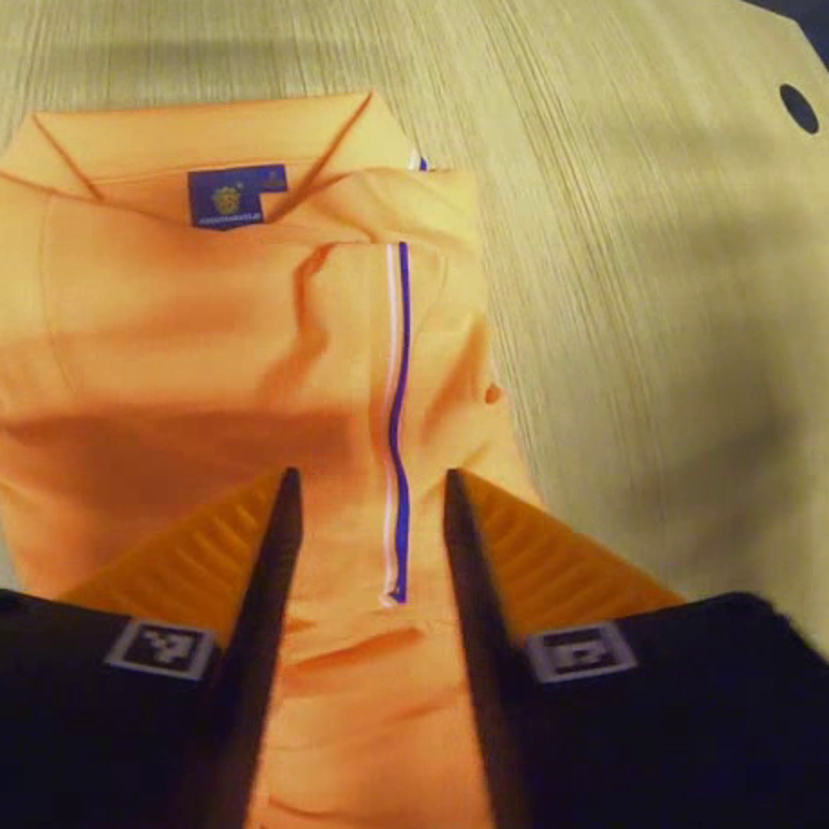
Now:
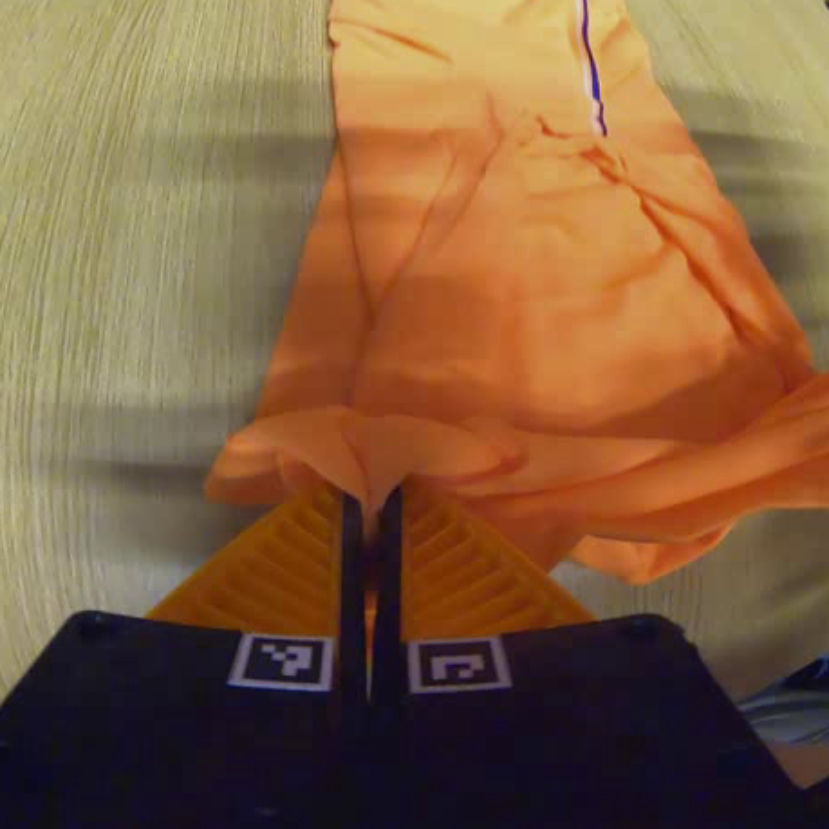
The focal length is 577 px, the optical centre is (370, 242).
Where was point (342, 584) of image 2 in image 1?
on the gripper
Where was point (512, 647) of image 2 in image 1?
on the gripper
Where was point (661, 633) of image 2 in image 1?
on the gripper
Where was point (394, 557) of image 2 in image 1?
on the gripper
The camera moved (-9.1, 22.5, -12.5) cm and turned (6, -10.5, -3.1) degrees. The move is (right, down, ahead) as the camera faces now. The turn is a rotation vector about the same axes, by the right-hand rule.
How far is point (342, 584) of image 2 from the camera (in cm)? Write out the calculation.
Same point in image 1: it moves with the camera, so can't triangulate
Depth by eye ≈ 9.3 cm
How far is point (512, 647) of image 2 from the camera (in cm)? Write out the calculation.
Same point in image 1: it moves with the camera, so can't triangulate
Depth by eye ≈ 6.5 cm
